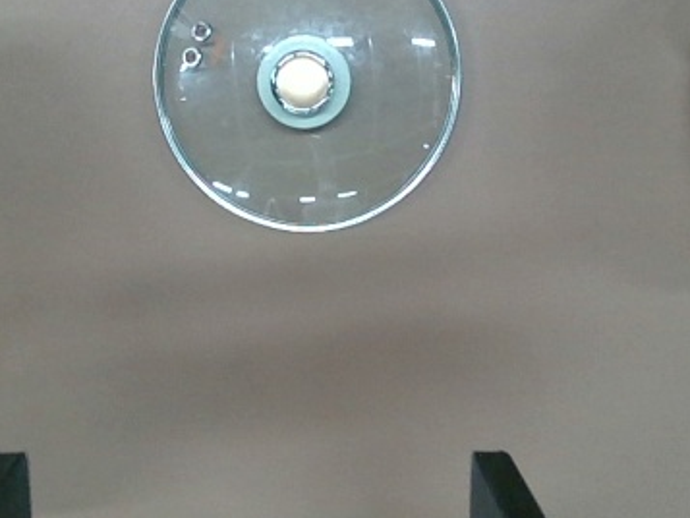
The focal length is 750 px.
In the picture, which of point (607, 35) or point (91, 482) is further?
point (91, 482)

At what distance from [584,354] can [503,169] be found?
0.169m

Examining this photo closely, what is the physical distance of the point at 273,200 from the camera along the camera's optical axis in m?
0.597

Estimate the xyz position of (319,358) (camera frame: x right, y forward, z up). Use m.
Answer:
(-0.021, 0.628, -0.081)

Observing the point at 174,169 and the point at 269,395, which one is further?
the point at 269,395

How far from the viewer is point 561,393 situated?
2.105 ft

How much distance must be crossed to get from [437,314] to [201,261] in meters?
0.196

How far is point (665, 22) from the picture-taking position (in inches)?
22.69

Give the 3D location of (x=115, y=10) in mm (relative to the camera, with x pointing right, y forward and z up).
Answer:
(-179, 558, 193)

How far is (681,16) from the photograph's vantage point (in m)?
0.575

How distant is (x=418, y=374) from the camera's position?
63.4 centimetres

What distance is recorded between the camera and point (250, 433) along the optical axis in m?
0.641

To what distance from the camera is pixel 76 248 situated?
1.967ft

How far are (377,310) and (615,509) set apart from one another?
266mm

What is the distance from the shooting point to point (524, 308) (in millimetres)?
624

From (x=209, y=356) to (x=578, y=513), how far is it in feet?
1.111

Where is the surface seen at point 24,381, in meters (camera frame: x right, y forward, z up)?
(-0.269, 0.624, -0.103)

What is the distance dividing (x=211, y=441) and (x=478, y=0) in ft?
1.374

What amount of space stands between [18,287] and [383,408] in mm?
318

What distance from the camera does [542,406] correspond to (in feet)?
2.112

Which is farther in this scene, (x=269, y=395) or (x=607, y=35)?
(x=269, y=395)
